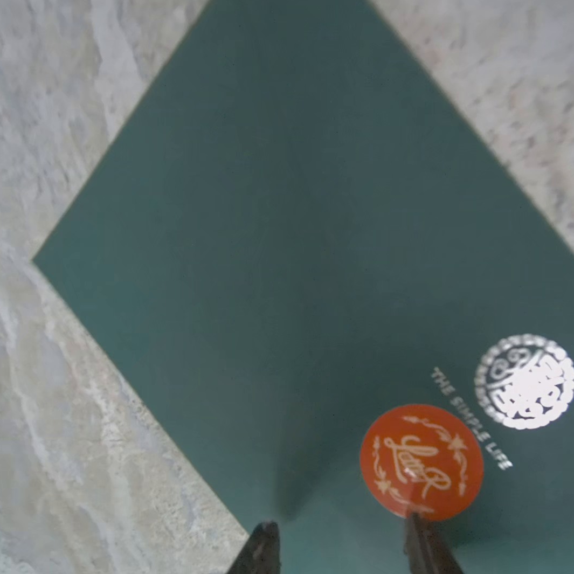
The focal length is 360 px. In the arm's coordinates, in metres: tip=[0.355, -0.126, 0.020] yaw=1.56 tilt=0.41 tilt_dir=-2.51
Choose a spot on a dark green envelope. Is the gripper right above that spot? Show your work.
Dark green envelope: pixel (299, 247)
Going straight down, the gripper lands at: (350, 514)
Gap right in the picture ≈ -0.014 m
Gap up in the picture ≈ 0.070 m
Picture right, in the arm's axes = (cos(yaw), sin(yaw)) = (cos(1.56), sin(1.56)) = (0.011, 1.000)
Picture up, in the arm's axes = (-sin(yaw), cos(yaw)) = (-1.000, 0.011)
Move = gap right * picture right + gap up * picture up = -0.014 * (0.011, 1.000) + 0.070 * (-1.000, 0.011) = (-0.070, -0.013) m
Target = tip + move = (0.355, -0.126) + (-0.070, -0.013) = (0.285, -0.139) m
Distance to move = sqrt((-0.070)^2 + (-0.013)^2) = 0.071 m
Lined up (within 0.02 m)? 0.071 >= 0.02, so no
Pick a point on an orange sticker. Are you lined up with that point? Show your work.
Orange sticker: pixel (422, 463)
Going straight down, the gripper lands at: (350, 514)
Gap right in the picture ≈ 0.020 m
Gap up in the picture ≈ 0.017 m
Picture right, in the arm's axes = (cos(yaw), sin(yaw)) = (cos(1.56), sin(1.56)) = (0.011, 1.000)
Picture up, in the arm's axes = (-sin(yaw), cos(yaw)) = (-1.000, 0.011)
Move = gap right * picture right + gap up * picture up = 0.020 * (0.011, 1.000) + 0.017 * (-1.000, 0.011) = (-0.017, 0.020) m
Target = tip + move = (0.355, -0.126) + (-0.017, 0.020) = (0.338, -0.106) m
Distance to move = sqrt((-0.017)^2 + 0.020^2) = 0.026 m
Lined up (within 0.02 m)? 0.026 >= 0.02, so no
